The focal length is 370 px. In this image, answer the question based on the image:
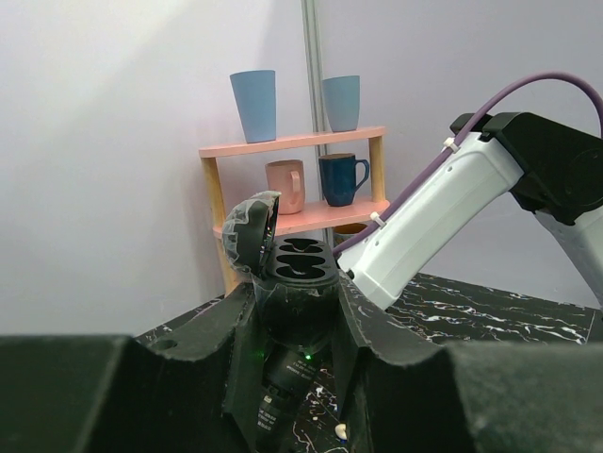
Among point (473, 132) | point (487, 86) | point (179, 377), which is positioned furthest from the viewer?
point (487, 86)

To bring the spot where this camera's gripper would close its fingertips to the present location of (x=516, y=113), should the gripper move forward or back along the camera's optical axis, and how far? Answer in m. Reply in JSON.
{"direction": "forward", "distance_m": 0.145}

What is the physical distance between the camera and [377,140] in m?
0.79

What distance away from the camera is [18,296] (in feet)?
1.99

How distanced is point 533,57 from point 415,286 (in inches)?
20.34

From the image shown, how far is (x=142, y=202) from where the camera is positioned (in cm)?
73.8

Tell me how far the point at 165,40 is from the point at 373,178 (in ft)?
1.70

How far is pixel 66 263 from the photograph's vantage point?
65.3 cm

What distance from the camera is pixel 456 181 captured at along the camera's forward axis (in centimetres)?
32.1

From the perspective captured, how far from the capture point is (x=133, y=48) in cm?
68.2

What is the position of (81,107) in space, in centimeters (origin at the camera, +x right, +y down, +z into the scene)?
(-38.6, -21.4, 63.4)

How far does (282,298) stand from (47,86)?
0.69 metres

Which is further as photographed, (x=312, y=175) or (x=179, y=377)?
(x=312, y=175)

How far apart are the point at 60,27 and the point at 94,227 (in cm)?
33.8

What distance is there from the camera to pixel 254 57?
88.8cm

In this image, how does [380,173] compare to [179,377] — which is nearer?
[179,377]

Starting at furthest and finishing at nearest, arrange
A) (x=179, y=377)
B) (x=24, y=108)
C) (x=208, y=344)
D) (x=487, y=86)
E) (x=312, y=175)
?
(x=312, y=175) → (x=487, y=86) → (x=24, y=108) → (x=208, y=344) → (x=179, y=377)

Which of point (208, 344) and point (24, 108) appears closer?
point (208, 344)

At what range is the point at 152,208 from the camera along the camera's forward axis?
0.76m

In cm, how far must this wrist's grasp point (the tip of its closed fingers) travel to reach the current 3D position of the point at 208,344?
7.9

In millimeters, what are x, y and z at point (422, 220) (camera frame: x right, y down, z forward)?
(108, -9, 331)

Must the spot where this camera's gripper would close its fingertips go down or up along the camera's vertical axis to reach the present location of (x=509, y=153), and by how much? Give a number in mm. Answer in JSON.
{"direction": "up", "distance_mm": 84}

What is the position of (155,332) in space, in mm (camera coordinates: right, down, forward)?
(-311, 217, 773)

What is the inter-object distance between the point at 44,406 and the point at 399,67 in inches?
37.69

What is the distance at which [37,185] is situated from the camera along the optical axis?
603mm

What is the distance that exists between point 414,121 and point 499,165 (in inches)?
23.94

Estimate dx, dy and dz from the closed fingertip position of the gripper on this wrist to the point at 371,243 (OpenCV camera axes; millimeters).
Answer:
(67, -7, 201)
